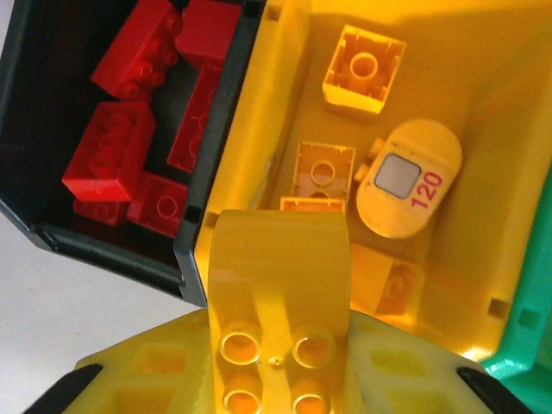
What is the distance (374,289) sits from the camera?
175 millimetres

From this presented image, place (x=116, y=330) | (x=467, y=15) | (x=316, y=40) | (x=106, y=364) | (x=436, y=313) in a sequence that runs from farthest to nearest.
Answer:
(x=116, y=330)
(x=316, y=40)
(x=436, y=313)
(x=467, y=15)
(x=106, y=364)

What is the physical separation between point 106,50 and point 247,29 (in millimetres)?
117

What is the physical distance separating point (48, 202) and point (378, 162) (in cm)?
19.0

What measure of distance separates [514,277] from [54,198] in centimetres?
23.6

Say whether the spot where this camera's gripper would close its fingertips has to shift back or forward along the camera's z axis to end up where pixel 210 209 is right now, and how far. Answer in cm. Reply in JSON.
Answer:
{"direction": "forward", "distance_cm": 4.7}

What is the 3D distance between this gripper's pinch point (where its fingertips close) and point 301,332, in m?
0.02

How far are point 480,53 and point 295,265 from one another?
0.507 feet

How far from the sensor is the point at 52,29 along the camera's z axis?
171 mm

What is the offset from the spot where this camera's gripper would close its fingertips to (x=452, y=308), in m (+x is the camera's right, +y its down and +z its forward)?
(0.077, 0.011, 0.053)

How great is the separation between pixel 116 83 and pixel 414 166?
0.574ft

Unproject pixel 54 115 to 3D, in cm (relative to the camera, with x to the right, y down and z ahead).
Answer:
(-12.2, -5.1, 18.7)

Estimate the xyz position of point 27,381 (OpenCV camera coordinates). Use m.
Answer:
(-0.183, 0.129, 0.249)

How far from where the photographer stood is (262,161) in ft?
0.53

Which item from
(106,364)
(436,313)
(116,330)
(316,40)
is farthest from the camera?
(116,330)

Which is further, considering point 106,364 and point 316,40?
point 316,40

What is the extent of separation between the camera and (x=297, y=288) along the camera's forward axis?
7.2 centimetres

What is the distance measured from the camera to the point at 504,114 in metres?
0.15

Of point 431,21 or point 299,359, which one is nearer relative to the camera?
point 299,359

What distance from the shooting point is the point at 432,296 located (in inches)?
6.78

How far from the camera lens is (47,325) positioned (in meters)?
0.25

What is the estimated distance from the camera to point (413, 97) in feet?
0.65

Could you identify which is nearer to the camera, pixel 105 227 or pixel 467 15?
pixel 467 15

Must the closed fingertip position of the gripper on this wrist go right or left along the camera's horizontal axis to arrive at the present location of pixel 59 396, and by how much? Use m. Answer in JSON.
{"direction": "left", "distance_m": 0.036}

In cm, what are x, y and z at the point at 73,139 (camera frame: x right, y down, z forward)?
(-12.1, -4.1, 20.3)

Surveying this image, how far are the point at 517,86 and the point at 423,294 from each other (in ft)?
0.36

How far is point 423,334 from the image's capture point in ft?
0.56
